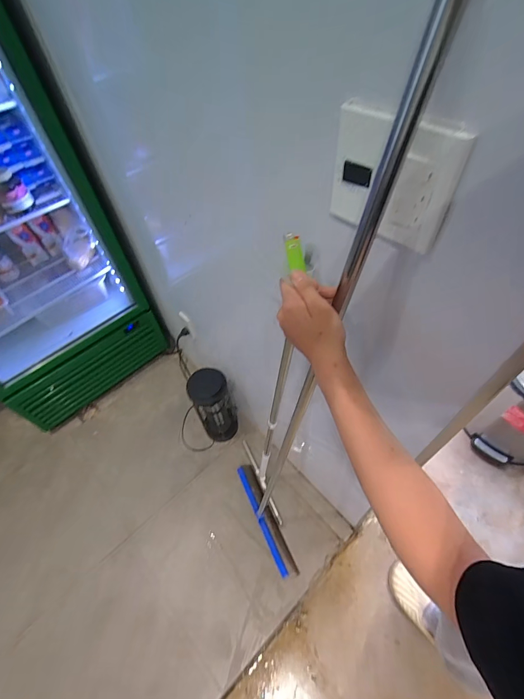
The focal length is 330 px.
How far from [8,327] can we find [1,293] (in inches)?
5.05

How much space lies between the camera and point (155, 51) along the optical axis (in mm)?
810

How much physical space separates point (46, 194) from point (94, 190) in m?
0.261

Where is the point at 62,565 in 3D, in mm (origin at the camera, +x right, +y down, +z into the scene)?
(-751, 812, 1253)

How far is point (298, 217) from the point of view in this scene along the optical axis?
146.2cm

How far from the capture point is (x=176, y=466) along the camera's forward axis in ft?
4.776

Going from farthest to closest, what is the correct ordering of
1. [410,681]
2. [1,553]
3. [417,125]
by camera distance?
[1,553], [410,681], [417,125]

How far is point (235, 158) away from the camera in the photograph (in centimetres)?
115.7

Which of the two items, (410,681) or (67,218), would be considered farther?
(67,218)

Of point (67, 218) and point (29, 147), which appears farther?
point (67, 218)

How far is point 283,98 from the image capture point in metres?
0.822

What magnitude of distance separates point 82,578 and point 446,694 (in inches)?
50.11

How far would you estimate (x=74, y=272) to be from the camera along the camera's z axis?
133.9cm

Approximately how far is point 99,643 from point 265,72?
174.3 cm

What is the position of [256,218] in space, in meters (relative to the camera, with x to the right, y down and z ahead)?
(-0.026, -0.578, 1.439)

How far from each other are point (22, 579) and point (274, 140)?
1756 millimetres

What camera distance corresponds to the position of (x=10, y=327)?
125.0 centimetres

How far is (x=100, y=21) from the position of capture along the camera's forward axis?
0.802 m

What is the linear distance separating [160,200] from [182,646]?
1.709m

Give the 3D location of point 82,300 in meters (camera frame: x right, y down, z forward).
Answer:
(-0.764, -0.210, 1.395)

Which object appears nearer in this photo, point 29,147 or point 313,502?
point 29,147

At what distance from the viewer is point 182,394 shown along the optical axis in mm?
1655

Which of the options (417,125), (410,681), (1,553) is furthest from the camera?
(1,553)
